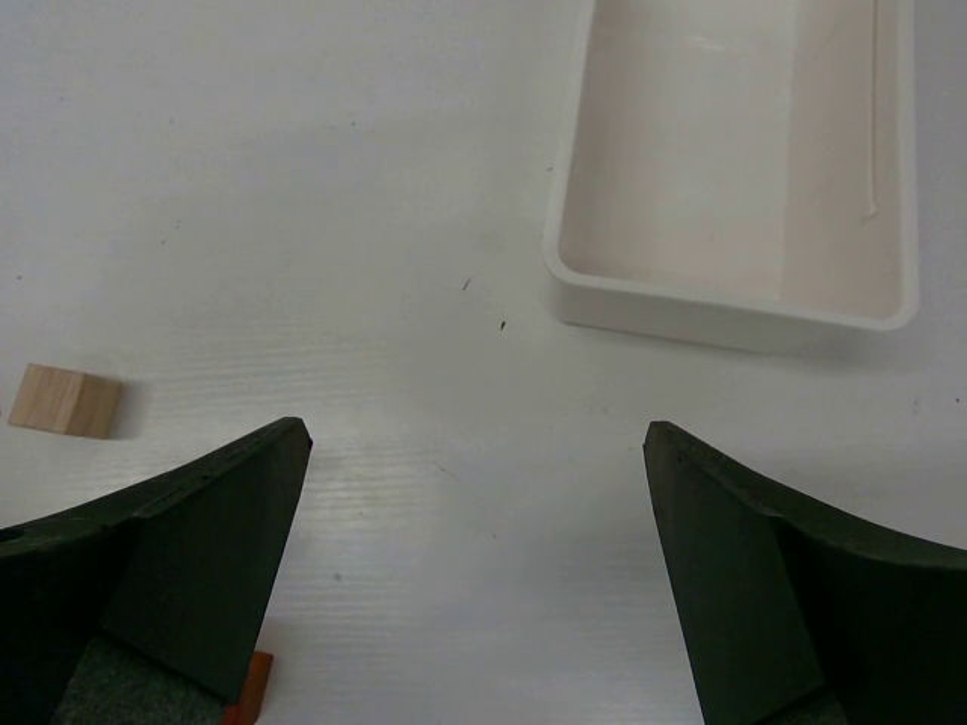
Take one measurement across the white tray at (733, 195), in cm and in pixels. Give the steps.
Actual span: about 14.7 cm
Opposite edges: (555, 175), (914, 175)
Apparent span = 914 - 555 = 359 px
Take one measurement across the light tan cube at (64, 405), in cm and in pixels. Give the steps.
Actual span: about 2.9 cm
Opposite edges: (60, 432), (71, 371)
Apparent span = sqrt((71 - 60)^2 + (432 - 371)^2) = 62 px
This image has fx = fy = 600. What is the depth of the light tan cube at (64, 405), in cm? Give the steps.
Distance from the camera = focal length * actual span / apparent span = 600 * 2.9 / 62 = 28.1 cm
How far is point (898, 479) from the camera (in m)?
0.29
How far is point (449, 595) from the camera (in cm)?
28.3
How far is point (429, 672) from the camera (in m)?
0.28
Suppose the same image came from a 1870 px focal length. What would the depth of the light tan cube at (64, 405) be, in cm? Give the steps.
Distance from the camera = focal length * actual span / apparent span = 1870 * 2.9 / 62 = 87.5 cm
